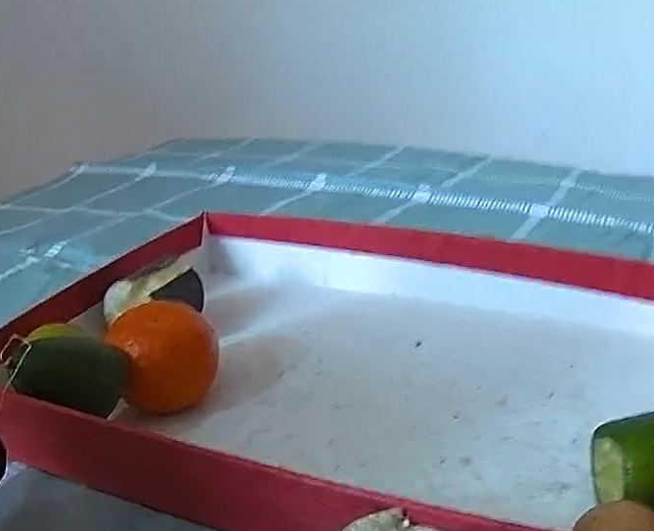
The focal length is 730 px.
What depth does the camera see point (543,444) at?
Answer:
23.9 cm
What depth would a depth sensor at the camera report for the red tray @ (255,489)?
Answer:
18.4 cm
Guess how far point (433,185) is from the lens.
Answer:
58.3 cm
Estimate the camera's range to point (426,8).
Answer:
87.4 cm
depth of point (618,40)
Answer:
82.7 cm
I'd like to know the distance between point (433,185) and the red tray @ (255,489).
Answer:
43.0 cm
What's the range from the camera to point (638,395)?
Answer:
26.3 cm
